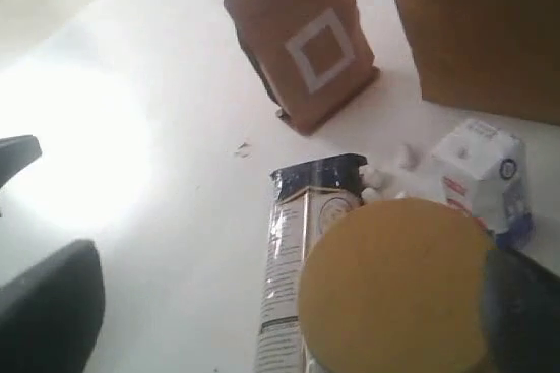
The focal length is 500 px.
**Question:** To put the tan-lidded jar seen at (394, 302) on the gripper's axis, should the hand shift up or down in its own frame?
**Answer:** Down

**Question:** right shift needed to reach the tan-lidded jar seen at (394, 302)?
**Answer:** Yes

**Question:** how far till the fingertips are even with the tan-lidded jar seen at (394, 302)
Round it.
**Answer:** Around 7 centimeters

